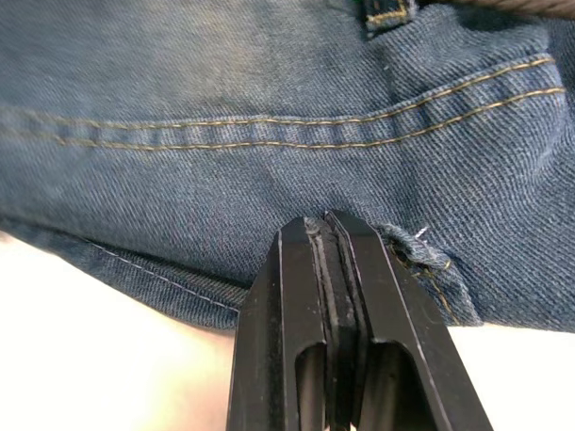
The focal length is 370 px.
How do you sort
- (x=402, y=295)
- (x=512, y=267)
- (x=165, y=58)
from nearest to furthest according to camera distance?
(x=402, y=295) → (x=512, y=267) → (x=165, y=58)

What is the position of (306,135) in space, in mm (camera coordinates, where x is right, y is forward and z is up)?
(5, 104, 22)

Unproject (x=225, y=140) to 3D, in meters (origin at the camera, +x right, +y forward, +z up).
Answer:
(-0.018, 0.106, 0.022)

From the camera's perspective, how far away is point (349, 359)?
6.1 centimetres

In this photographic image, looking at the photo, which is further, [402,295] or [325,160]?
[325,160]

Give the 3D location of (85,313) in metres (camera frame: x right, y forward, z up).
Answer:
(-0.070, 0.127, -0.034)

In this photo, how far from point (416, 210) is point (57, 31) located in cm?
13.3

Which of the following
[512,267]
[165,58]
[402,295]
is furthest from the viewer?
[165,58]

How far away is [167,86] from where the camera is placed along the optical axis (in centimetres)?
11.3

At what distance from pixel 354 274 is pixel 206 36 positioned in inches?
3.60

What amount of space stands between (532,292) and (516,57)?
5.5 centimetres

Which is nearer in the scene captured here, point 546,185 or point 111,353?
point 546,185

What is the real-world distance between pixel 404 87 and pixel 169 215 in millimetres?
72

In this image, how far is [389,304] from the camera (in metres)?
0.061

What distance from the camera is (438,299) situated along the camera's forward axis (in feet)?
0.293

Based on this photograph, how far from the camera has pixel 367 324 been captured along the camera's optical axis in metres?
0.059

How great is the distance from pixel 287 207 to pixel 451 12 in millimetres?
68

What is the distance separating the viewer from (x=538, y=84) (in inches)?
3.28

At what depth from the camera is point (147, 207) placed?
0.338 ft

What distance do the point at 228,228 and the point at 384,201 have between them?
0.140 ft

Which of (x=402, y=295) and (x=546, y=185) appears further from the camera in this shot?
(x=546, y=185)

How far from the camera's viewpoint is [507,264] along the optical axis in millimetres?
86

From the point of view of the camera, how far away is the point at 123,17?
121mm
